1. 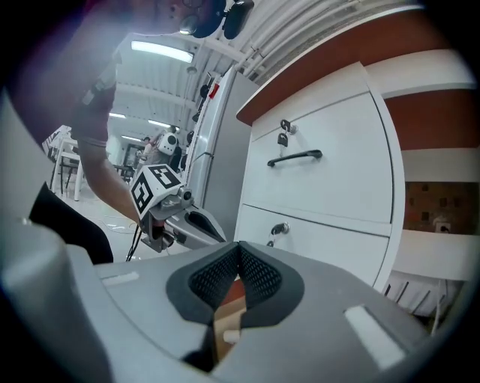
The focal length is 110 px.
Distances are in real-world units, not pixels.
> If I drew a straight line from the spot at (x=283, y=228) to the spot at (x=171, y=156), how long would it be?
98.9 in
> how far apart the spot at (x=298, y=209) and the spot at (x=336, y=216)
2.3 in
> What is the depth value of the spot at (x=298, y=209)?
6.5 in
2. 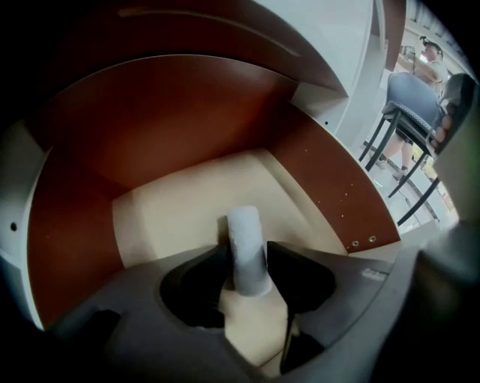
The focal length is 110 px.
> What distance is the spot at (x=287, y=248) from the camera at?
3.1 in
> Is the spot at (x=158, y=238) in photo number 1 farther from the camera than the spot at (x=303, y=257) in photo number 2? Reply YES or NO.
YES
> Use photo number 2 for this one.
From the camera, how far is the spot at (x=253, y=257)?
3.9 in
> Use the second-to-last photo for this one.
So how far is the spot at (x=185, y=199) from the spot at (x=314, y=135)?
10.3 in
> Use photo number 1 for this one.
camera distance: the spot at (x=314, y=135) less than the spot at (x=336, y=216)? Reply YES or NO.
NO
